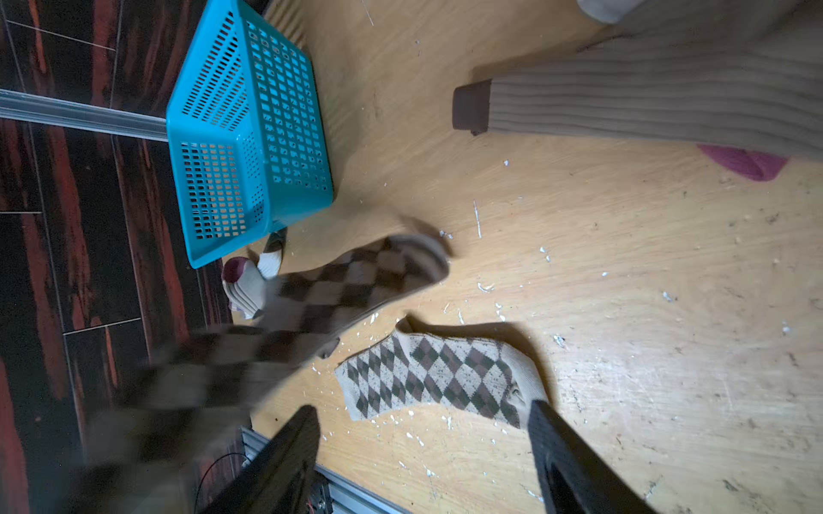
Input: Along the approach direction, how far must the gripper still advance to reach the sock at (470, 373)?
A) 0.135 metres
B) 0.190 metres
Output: A)
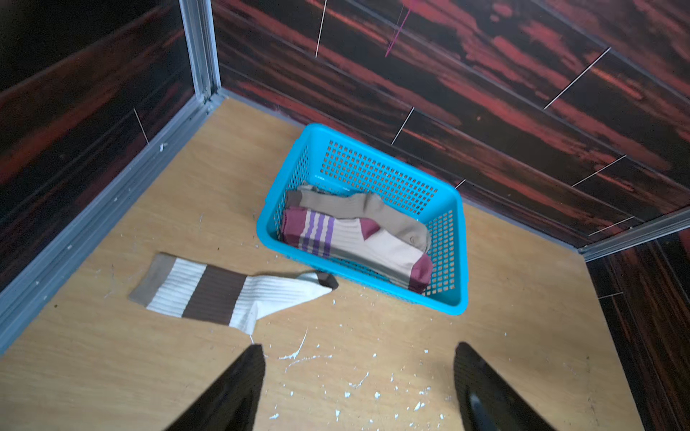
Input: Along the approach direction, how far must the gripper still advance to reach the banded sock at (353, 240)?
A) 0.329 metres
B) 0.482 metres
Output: A)
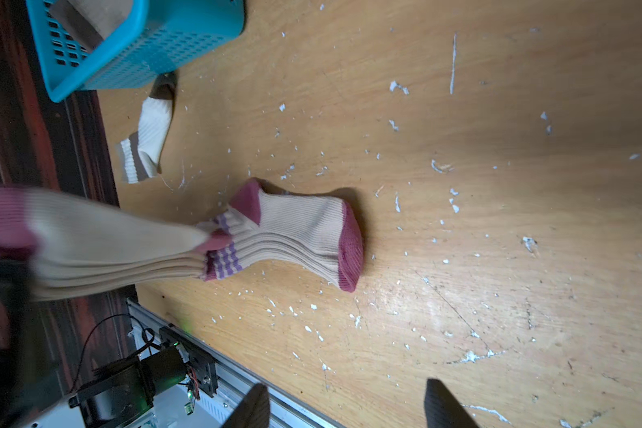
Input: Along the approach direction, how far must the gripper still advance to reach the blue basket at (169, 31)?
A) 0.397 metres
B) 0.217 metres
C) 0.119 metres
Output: B)
